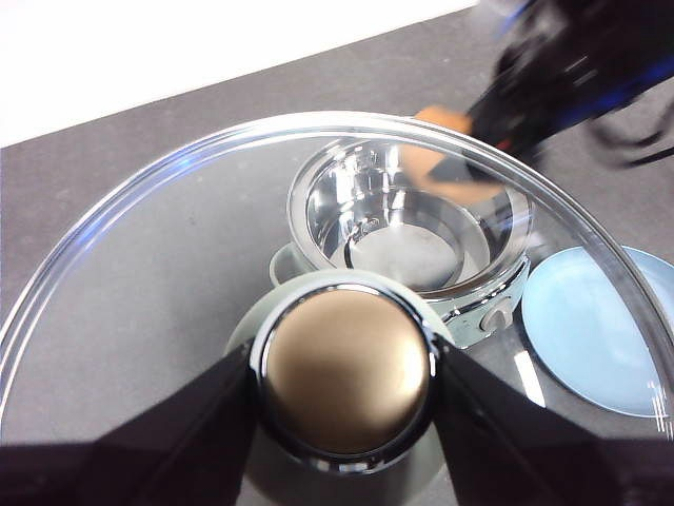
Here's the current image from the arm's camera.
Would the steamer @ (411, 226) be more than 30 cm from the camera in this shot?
yes
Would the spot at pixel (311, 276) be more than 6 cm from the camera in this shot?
yes
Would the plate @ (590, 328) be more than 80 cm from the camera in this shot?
no
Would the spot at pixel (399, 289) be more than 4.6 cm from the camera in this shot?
yes
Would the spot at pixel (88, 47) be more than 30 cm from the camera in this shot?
yes
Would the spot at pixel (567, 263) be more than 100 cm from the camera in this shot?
no
